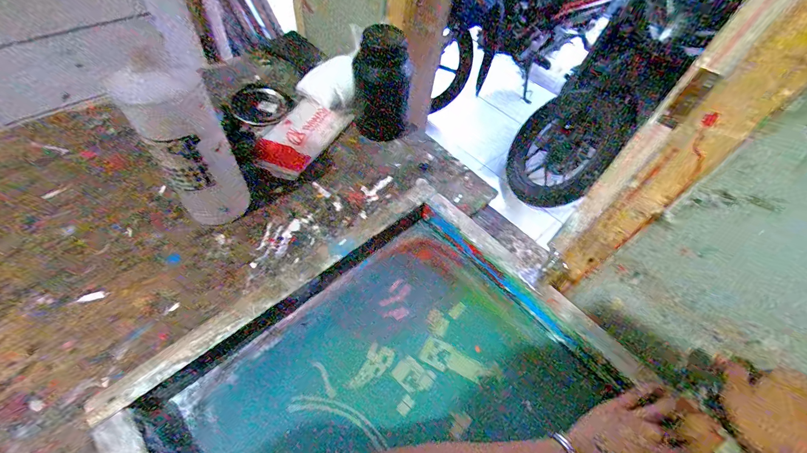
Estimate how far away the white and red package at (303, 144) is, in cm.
58.4
